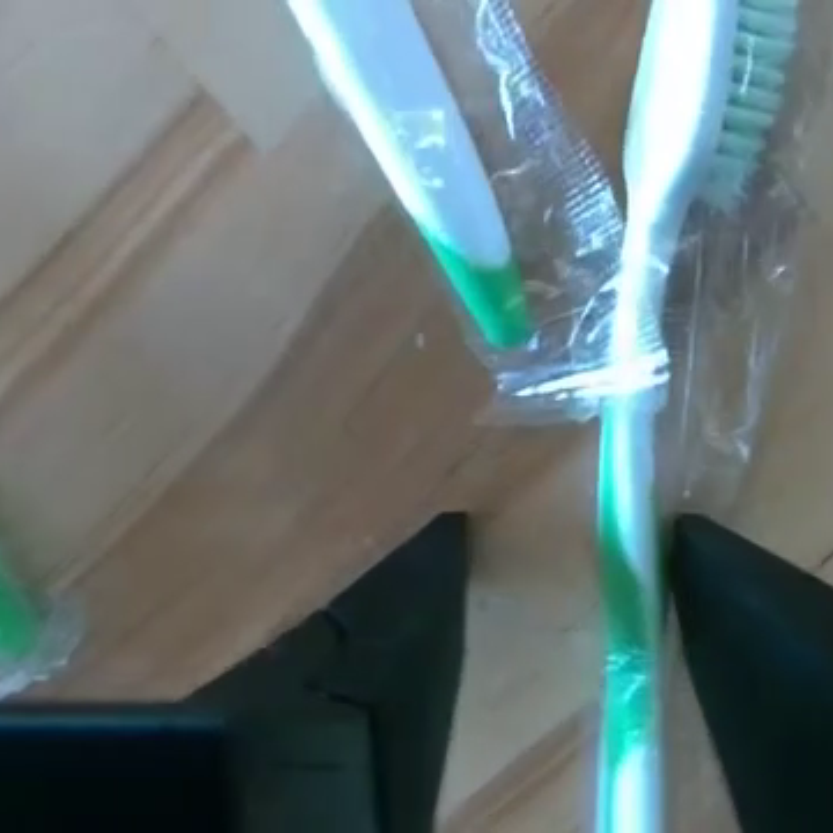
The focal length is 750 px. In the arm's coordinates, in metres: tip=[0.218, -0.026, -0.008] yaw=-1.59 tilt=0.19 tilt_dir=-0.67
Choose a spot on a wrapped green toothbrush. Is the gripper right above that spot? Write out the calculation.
Wrapped green toothbrush: at (639, 417)
Where the gripper would land: (562, 553)
Gap right in the image: about 0.008 m
Gap up in the image: about 0.022 m
Image right, in the arm's axes = (cos(yaw), sin(yaw)) = (cos(-1.59), sin(-1.59)) = (-0.019, -1.000)
Image up, in the arm's axes = (-sin(yaw), cos(yaw)) = (1.000, -0.019)
Move = gap right * image right + gap up * image up = 0.008 * (-0.019, -1.000) + 0.022 * (1.000, -0.019) = (0.022, -0.008) m
Target = tip + move = (0.218, -0.026) + (0.022, -0.008) = (0.240, -0.034) m
Length of the move = sqrt(0.022^2 + (-0.008)^2) = 0.023 m
Lined up (within 0.02 m)? 0.023 >= 0.02, so no
